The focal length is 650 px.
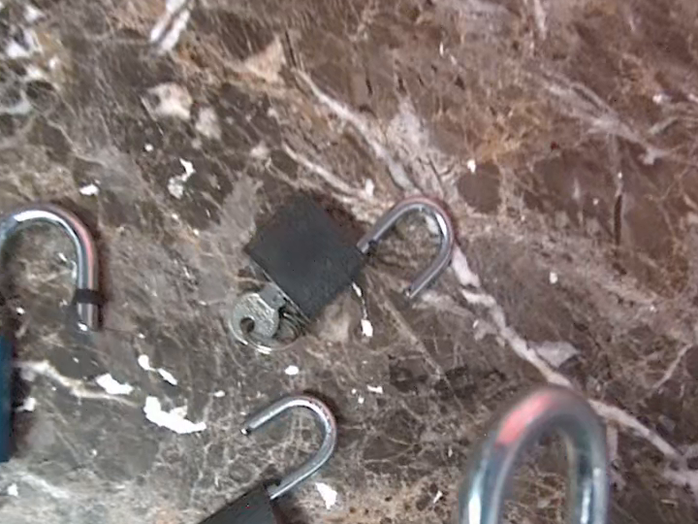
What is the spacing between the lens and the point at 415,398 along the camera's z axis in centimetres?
21.7

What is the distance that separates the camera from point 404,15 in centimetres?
25.0

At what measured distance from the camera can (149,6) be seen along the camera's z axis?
0.821ft

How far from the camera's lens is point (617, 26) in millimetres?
249

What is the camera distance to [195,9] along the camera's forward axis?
0.250m

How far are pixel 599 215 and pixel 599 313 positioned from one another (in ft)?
0.106

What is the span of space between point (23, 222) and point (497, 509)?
19.7 centimetres

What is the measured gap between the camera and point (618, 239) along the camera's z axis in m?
0.231

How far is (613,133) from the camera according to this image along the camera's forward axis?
0.786ft

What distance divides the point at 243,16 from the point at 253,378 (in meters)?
0.120

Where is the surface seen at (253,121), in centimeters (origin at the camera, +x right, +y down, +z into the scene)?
(-3.3, -4.2, 24.1)

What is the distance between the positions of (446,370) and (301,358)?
4.9cm

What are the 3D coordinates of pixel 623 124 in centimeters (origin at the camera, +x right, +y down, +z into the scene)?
(9.7, -4.2, 24.0)

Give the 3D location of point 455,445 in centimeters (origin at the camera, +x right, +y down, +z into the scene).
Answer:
(3.6, 6.0, 21.3)

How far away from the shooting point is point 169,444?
21.4 centimetres

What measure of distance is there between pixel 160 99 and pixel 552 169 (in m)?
0.138

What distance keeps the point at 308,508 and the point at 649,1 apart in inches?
8.14

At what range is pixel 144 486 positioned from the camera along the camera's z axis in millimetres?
211
